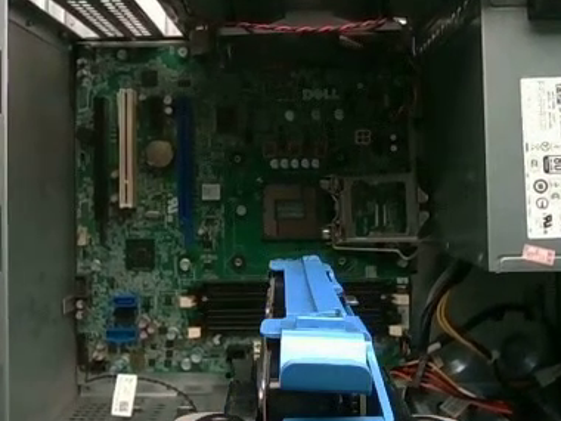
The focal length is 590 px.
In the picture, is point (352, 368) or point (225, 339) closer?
point (352, 368)

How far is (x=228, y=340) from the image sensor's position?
1.399 ft

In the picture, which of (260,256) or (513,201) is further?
(260,256)

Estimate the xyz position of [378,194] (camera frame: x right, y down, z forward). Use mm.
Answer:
(69, -12, 414)

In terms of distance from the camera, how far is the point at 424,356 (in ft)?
1.301

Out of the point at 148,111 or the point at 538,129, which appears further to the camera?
the point at 148,111

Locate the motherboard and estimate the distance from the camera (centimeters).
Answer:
(242,183), 42.3 centimeters

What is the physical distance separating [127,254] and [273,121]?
14.3cm

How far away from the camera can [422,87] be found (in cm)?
40.8

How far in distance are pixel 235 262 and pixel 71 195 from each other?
129 mm

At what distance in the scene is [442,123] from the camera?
1.185 ft

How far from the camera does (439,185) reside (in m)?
0.371

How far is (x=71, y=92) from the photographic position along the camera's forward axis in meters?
0.420

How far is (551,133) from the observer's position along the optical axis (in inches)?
11.02

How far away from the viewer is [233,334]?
1.396ft

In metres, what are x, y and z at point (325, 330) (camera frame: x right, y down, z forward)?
(0.010, 0.027, 0.137)

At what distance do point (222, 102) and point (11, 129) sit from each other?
5.89 inches

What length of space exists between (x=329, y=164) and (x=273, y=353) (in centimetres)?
29.6

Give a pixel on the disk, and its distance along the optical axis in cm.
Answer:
(316, 368), 11.9 cm
